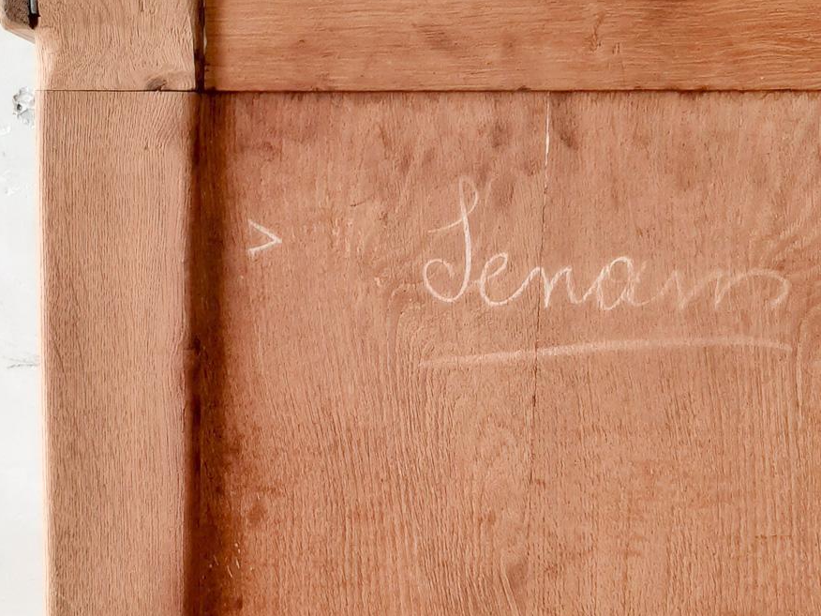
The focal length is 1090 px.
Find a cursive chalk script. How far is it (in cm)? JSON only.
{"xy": [576, 285], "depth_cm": 51.7}
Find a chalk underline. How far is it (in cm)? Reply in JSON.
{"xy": [610, 349], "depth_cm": 51.9}
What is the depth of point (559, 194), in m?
0.515
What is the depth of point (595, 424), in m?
0.523
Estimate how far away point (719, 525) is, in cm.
52.7
